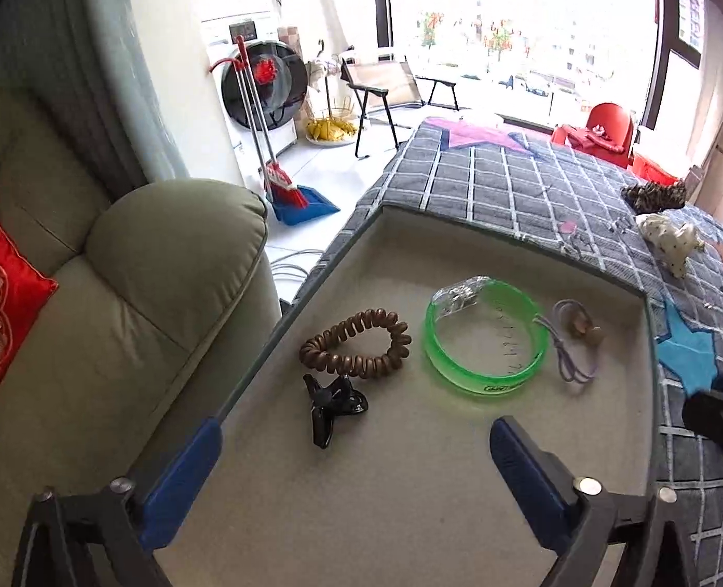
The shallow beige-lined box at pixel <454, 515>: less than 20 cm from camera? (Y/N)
Y
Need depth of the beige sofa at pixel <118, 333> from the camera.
Roughly 32 cm
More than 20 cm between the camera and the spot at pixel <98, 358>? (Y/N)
Y
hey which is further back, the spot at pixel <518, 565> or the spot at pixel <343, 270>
The spot at pixel <343, 270>
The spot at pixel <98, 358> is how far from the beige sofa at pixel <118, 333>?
Roughly 4 cm
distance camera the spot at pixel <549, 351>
Roughly 17 cm
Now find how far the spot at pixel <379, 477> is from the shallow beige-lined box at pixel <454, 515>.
Roughly 4 cm
